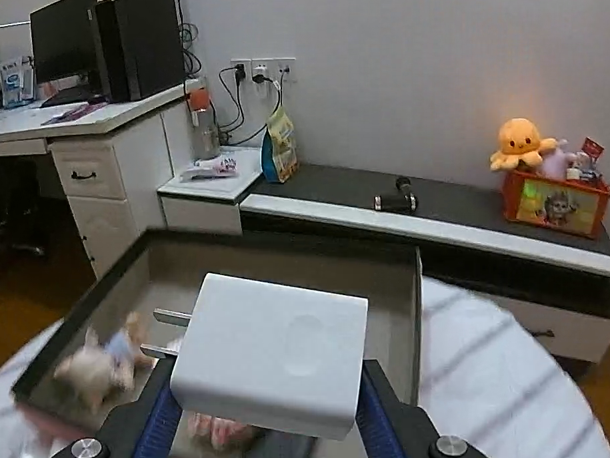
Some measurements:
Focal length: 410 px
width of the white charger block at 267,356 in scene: 4.9 cm.
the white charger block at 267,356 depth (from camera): 10.9 cm.
